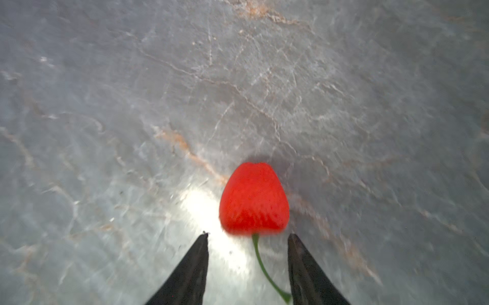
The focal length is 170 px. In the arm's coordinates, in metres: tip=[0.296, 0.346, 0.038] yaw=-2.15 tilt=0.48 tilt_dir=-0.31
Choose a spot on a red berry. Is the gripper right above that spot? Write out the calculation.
Red berry: pixel (254, 198)
Where the gripper would land: (250, 224)
Error right in the image: about 0.005 m
Error up in the image: about 0.025 m
Image right, in the arm's axes = (cos(yaw), sin(yaw)) = (cos(-2.15), sin(-2.15)) = (-0.547, -0.837)
Image up, in the arm's axes = (-sin(yaw), cos(yaw)) = (0.837, -0.547)
Move = error right * image right + error up * image up = 0.005 * (-0.547, -0.837) + 0.025 * (0.837, -0.547) = (0.018, -0.018) m
New position = tip + move = (0.296, 0.346) + (0.018, -0.018) = (0.314, 0.328) m
Length of the move = sqrt(0.018^2 + (-0.018)^2) = 0.025 m
Lined up (within 0.02 m)? 0.025 >= 0.02, so no
